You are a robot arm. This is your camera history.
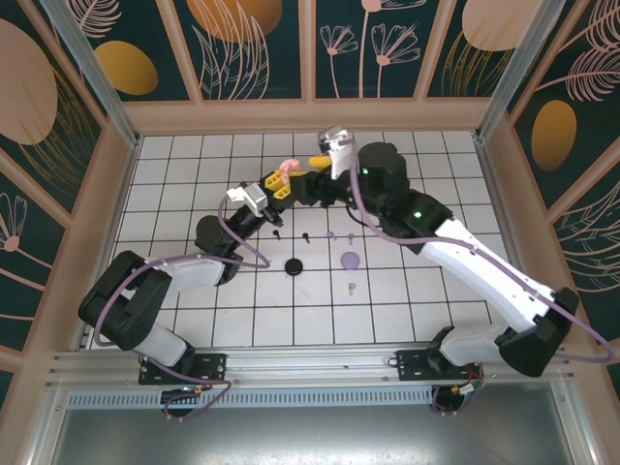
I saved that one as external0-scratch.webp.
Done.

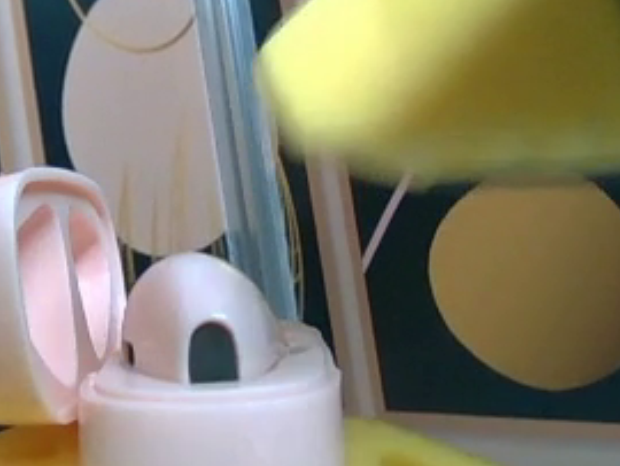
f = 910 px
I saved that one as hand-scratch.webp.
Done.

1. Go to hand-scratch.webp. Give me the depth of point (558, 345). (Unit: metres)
It's about 0.76m away.
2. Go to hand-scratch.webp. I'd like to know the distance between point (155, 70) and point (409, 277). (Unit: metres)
It comes to 0.29m.
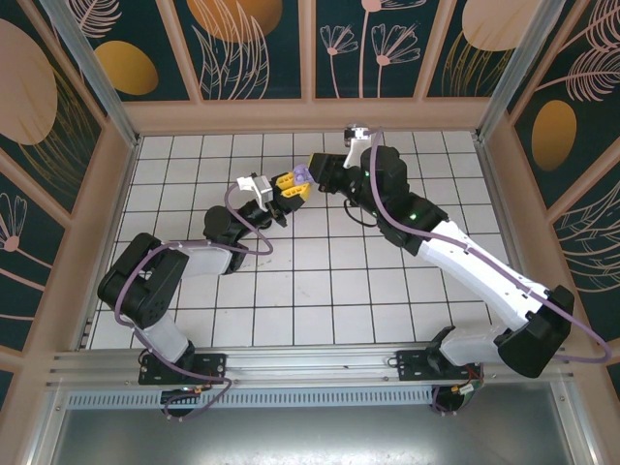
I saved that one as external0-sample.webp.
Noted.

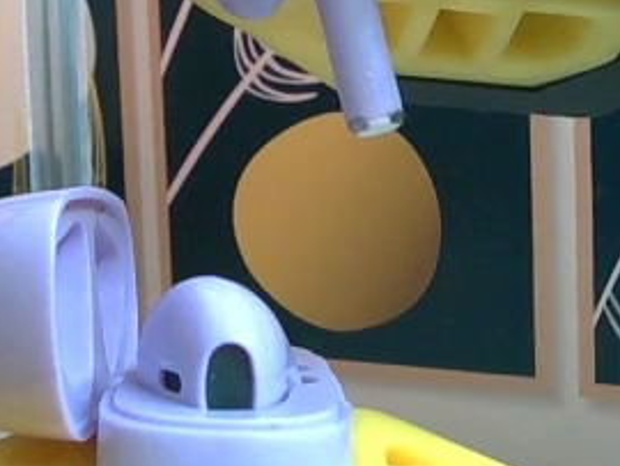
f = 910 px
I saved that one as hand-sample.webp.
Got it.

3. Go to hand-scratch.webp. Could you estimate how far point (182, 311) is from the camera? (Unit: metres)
Looks like 0.07m.
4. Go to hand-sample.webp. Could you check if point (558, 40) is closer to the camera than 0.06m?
no
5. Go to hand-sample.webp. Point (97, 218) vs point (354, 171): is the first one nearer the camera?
yes
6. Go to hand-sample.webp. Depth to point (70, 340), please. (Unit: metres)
That's 0.07m.
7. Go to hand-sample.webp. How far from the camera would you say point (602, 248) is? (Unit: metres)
Point (602, 248) sits about 0.69m away.
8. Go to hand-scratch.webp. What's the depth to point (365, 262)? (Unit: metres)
I'd estimate 0.84m.
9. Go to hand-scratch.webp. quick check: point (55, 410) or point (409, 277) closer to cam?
The closer one is point (55, 410).
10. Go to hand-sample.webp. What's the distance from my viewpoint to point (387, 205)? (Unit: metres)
Its depth is about 0.74m.
